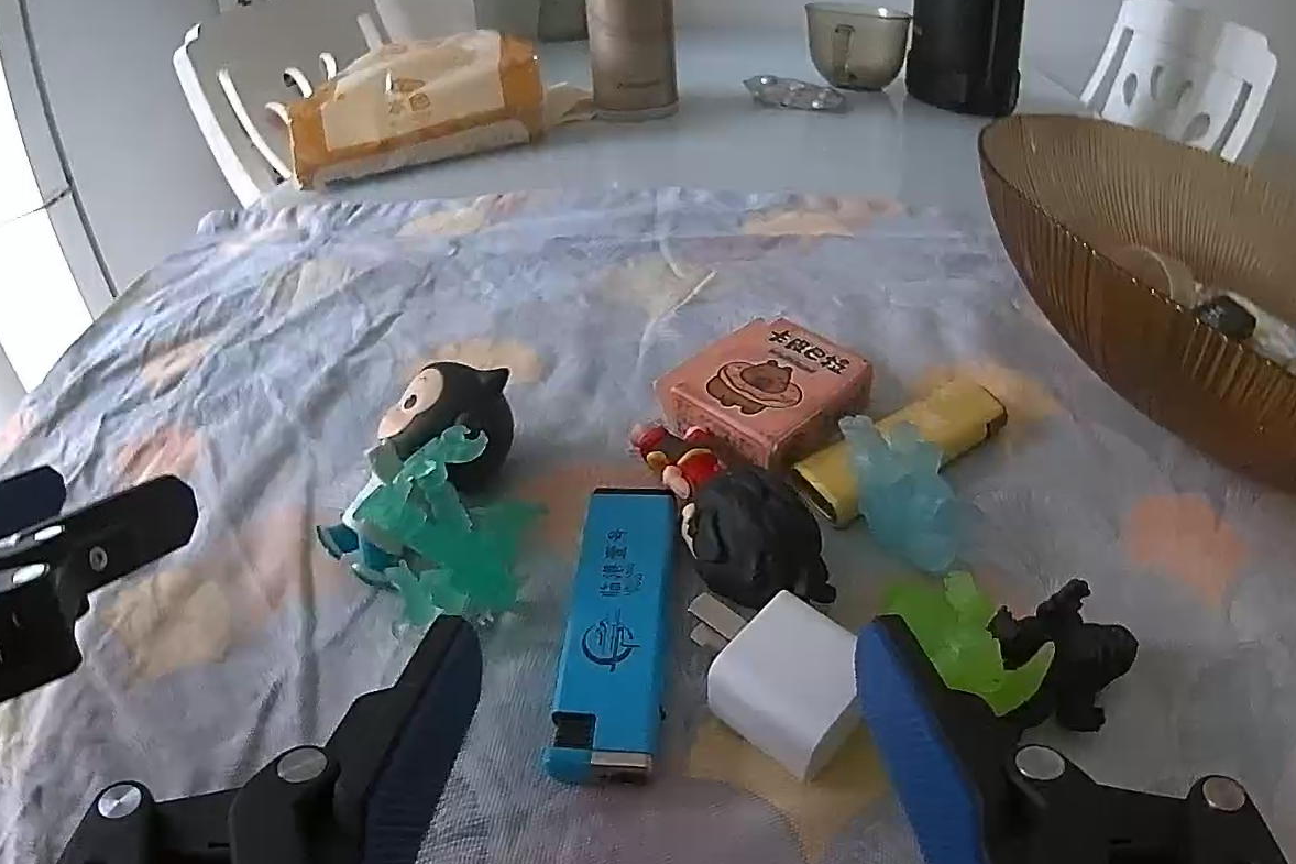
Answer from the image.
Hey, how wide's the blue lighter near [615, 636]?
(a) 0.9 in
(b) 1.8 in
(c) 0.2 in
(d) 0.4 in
a
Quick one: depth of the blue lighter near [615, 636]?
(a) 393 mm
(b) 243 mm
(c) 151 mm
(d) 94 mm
c
